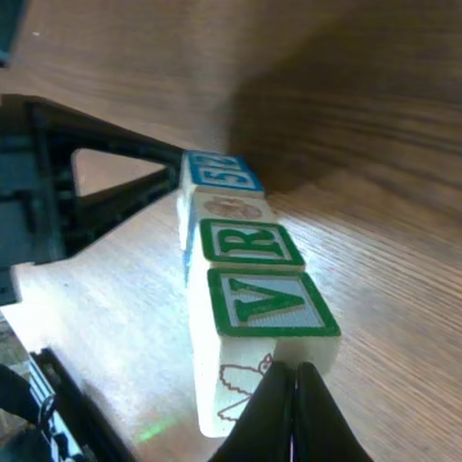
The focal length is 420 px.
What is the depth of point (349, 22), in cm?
17.1
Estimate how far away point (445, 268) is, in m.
0.154
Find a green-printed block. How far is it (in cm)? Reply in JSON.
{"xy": [268, 302], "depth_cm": 10.3}
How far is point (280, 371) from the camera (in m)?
0.086
